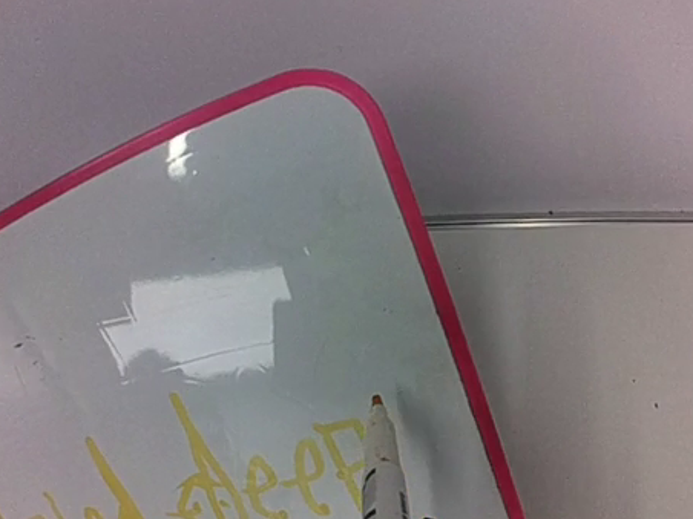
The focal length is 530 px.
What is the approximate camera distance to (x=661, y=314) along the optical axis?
341 mm

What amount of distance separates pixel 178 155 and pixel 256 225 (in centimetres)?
3.5

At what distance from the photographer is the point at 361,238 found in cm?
16.7

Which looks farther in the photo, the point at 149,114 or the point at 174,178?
the point at 149,114

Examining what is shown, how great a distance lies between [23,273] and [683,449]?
0.36 metres

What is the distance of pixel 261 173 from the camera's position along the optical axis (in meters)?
0.17

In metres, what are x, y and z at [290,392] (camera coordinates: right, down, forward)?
(-0.019, 0.044, 0.173)

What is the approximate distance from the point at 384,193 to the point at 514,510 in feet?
0.41

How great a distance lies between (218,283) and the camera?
0.554 ft

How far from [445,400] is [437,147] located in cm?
31.9

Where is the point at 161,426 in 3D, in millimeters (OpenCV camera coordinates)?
(-66, 58, 174)

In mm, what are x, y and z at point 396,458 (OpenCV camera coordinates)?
(12, 48, 120)

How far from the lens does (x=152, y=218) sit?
0.547 feet

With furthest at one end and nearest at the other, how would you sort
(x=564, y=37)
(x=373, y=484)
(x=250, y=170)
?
(x=564, y=37) > (x=250, y=170) > (x=373, y=484)

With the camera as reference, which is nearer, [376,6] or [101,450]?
[101,450]

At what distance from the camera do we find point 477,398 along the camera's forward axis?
0.563 ft

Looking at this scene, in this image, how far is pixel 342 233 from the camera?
6.58 inches

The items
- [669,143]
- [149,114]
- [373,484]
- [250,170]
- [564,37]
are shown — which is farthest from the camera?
[149,114]

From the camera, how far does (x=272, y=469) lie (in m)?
0.17

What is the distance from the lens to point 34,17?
43.2cm

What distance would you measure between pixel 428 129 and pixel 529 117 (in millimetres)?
87

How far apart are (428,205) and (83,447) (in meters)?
0.39

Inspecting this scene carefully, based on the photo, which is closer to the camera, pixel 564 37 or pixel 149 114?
pixel 564 37
